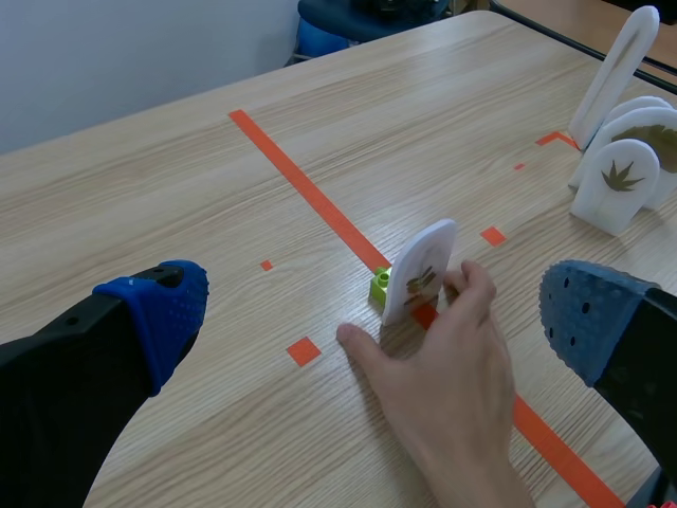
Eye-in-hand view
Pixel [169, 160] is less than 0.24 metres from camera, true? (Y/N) N
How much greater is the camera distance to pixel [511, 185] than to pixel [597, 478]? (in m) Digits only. 0.179
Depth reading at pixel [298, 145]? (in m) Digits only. 0.481
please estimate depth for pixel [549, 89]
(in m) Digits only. 0.580
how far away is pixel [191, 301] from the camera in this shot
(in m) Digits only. 0.104
